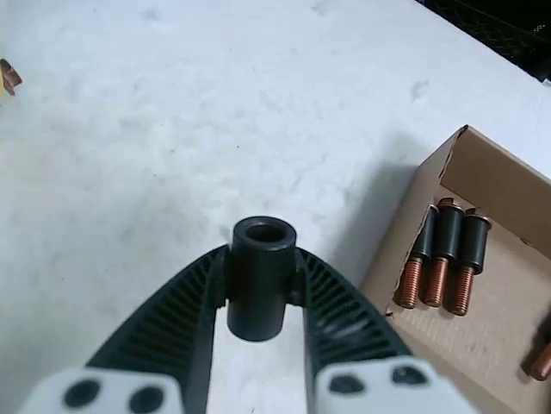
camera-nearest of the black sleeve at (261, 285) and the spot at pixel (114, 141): The black sleeve at (261, 285)
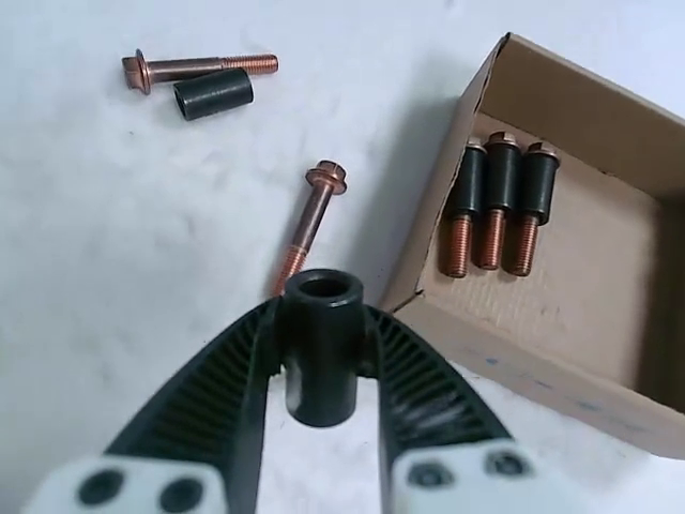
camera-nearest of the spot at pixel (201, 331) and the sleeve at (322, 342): The sleeve at (322, 342)
